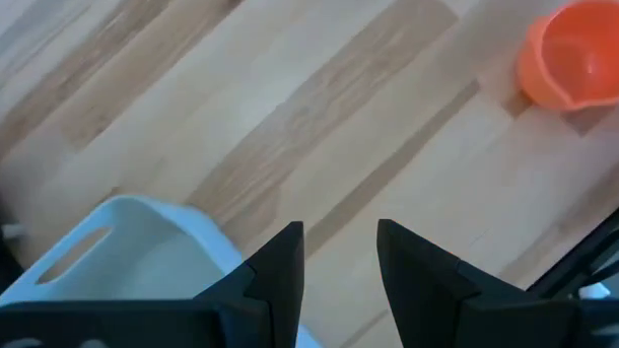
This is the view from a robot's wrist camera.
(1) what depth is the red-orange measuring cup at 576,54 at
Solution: 27.0 cm
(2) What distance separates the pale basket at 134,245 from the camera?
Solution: 26.9 cm
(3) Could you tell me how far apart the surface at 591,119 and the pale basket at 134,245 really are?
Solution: 39.9 cm
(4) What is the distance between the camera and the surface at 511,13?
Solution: 28.4 cm
